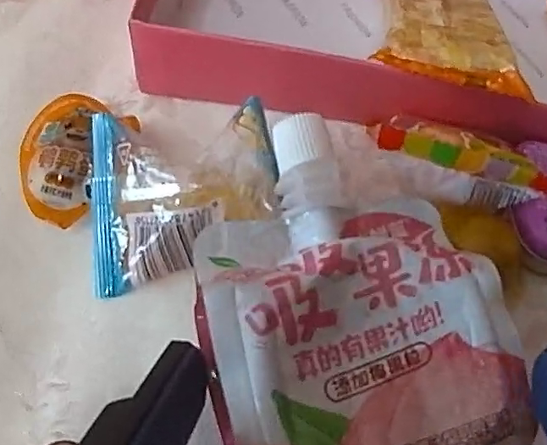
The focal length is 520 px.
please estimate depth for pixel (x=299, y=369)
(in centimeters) 9.6 cm.
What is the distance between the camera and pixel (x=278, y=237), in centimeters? 11.7 cm.
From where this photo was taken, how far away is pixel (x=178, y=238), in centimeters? 13.6 cm.
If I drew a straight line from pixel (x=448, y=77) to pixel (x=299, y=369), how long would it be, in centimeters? 9.9 cm.
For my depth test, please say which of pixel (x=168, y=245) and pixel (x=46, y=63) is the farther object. Pixel (x=46, y=63).
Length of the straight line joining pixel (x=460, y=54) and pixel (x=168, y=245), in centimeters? 10.4 cm.
